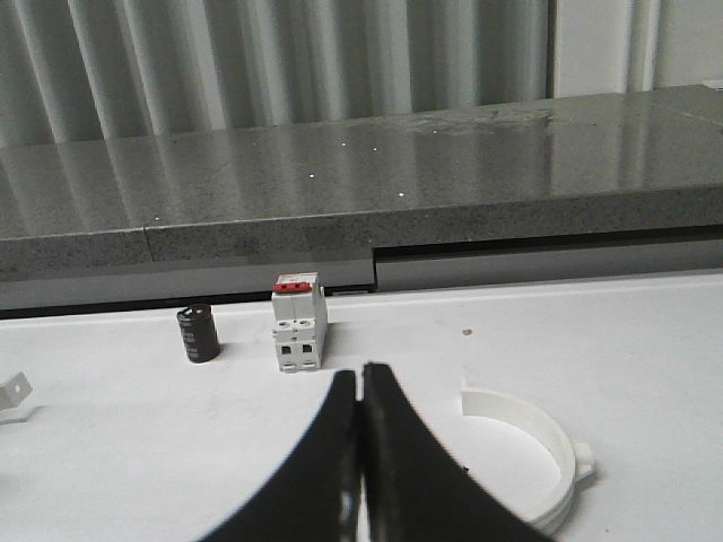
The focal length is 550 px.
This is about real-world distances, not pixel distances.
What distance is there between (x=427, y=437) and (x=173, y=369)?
0.46 m

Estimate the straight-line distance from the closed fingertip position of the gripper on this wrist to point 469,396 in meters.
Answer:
0.30

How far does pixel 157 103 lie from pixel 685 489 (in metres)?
1.02

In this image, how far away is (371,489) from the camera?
9.2 centimetres

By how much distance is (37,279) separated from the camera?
618mm

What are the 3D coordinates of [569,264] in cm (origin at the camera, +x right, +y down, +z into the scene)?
(21.8, 0.7, 57.3)

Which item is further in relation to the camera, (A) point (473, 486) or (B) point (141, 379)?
(B) point (141, 379)

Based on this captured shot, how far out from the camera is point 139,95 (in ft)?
3.54

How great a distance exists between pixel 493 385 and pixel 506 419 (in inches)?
1.71

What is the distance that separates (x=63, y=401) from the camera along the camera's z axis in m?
0.47

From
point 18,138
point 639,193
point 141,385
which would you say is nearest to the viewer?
point 141,385

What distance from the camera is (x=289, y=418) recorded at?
421 mm

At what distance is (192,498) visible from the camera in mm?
360

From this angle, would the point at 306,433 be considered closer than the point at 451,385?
Yes

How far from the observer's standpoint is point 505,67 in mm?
1019

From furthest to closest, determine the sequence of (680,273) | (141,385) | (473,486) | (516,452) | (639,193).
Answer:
1. (680,273)
2. (639,193)
3. (141,385)
4. (516,452)
5. (473,486)

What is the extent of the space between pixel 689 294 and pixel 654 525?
29.1cm

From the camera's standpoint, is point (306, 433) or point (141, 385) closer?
point (306, 433)

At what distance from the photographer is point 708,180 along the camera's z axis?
528mm

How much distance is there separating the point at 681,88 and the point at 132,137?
101.9 centimetres

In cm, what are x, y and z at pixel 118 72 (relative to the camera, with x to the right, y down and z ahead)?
(-45.1, -34.9, 105.6)

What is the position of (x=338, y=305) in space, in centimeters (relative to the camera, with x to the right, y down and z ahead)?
(-2.0, 5.0, 57.9)

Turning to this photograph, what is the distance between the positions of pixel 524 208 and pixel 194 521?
38.3 centimetres

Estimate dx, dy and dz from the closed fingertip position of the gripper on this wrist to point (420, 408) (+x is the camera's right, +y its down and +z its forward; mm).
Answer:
(44, 81, 300)

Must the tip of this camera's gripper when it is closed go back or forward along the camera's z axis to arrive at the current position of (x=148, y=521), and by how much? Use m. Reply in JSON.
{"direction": "forward", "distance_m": 0.230}

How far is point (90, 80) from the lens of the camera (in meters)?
1.05

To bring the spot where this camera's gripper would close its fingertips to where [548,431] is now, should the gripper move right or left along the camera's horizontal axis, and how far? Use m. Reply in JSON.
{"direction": "right", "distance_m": 0.120}
